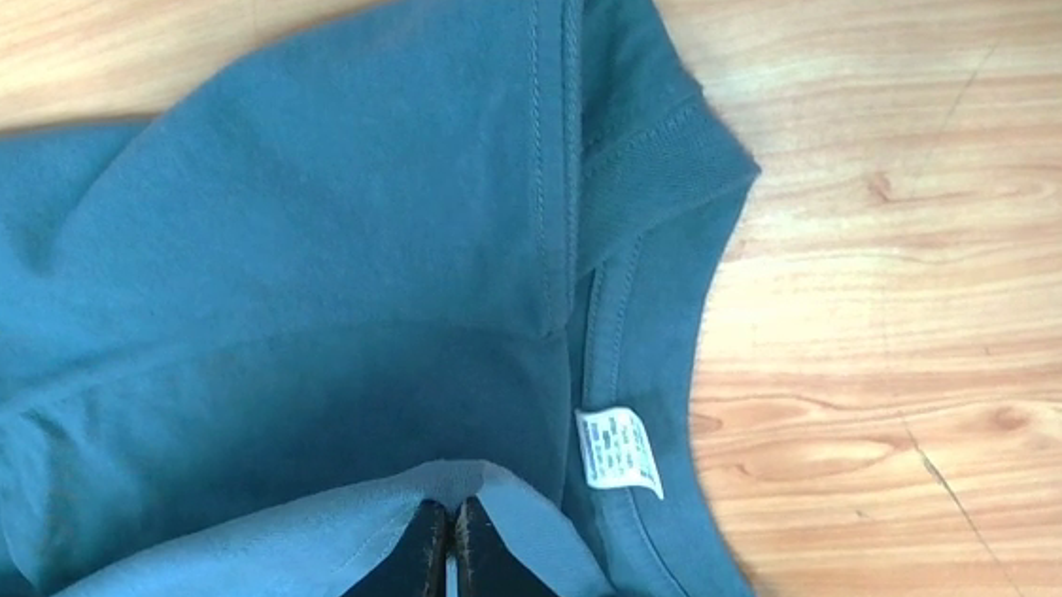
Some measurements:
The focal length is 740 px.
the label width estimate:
21 millimetres
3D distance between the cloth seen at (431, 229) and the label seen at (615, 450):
87 millimetres
